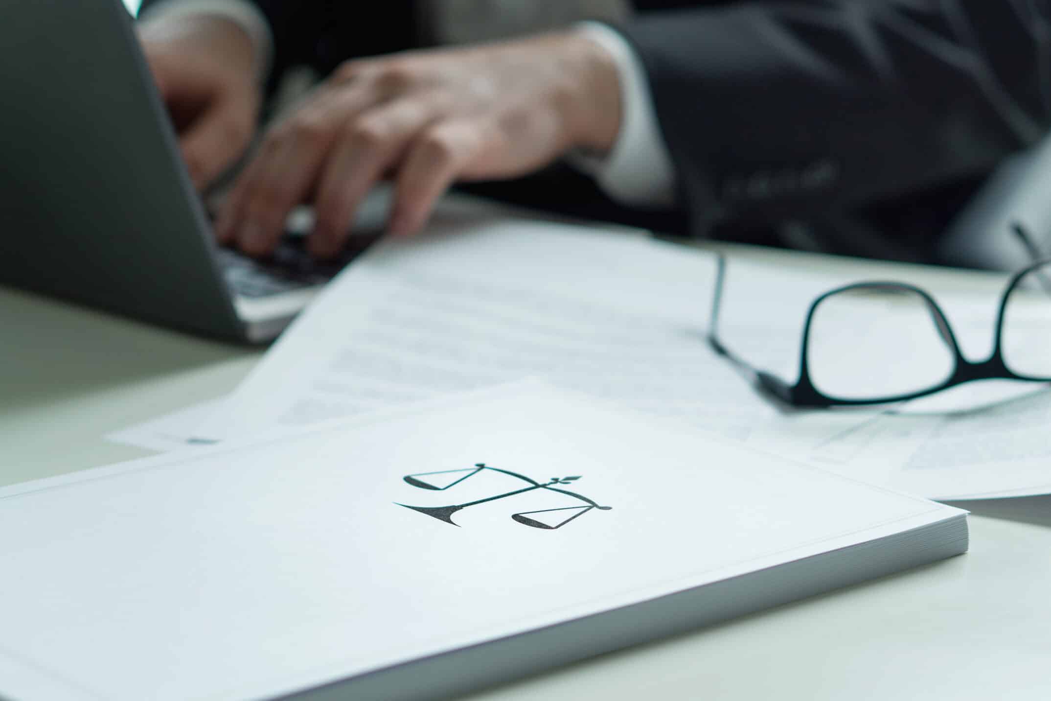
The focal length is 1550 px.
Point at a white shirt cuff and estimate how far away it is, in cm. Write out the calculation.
Pixel: (634, 139)
Opposite edges: (611, 29), (642, 206)
Apparent size = sqrt((642 - 611)**2 + (206 - 29)**2) = 180 px
Real size ~ 8.6 cm
Distance = focal length * real size / apparent size = 1550 * 8.6 / 180 = 74.1 cm
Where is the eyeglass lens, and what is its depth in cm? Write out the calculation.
Pixel: (877, 344)
Opposite edges: (808, 340), (952, 349)
Apparent size = sqrt((952 - 808)**2 + (349 - 340)**2) = 144 px
Real size ~ 4.9 cm
Distance = focal length * real size / apparent size = 1550 * 4.9 / 144 = 52.7 cm
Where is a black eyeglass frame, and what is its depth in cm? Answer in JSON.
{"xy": [943, 328], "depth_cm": 47.8}
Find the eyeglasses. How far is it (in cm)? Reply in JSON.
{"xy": [926, 345], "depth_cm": 52.2}
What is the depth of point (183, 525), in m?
0.37
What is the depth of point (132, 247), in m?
0.53
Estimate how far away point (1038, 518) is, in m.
0.41
